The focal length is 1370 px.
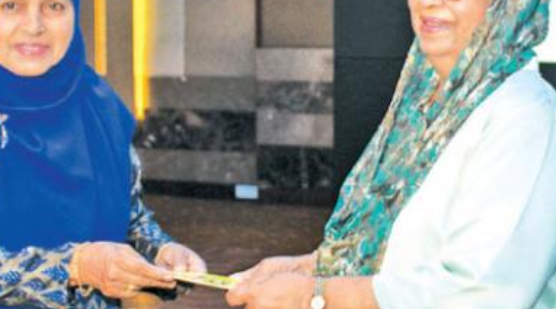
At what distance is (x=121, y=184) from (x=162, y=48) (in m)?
8.86

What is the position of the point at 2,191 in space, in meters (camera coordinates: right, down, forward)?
(-0.54, 0.07, 2.67)

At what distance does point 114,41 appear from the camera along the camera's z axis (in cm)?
1164

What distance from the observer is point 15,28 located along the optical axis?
2.69 meters

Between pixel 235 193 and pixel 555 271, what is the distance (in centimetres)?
924

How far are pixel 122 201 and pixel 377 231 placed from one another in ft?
2.45

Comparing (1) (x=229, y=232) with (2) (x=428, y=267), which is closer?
(2) (x=428, y=267)

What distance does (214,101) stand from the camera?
11.5 m

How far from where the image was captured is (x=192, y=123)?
11545mm

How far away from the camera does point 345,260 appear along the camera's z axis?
2386 millimetres

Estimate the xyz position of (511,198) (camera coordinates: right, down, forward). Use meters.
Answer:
(0.36, 0.07, 2.09)

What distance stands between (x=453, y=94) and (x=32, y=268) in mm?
928

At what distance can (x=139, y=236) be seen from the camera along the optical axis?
2947 millimetres

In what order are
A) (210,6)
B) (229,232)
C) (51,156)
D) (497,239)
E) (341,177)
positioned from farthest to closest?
(210,6) > (229,232) > (341,177) > (51,156) > (497,239)

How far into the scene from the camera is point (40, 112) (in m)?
2.74

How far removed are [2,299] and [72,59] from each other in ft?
1.70

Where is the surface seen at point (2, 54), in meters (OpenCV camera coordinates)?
(-0.54, -0.20, 2.69)

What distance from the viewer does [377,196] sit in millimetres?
2331

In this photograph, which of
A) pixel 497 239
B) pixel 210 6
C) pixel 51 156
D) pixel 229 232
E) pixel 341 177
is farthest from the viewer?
pixel 210 6

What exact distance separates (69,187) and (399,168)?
784mm

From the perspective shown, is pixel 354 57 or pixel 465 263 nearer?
pixel 465 263

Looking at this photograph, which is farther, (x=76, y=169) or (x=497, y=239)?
(x=76, y=169)

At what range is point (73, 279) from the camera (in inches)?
105
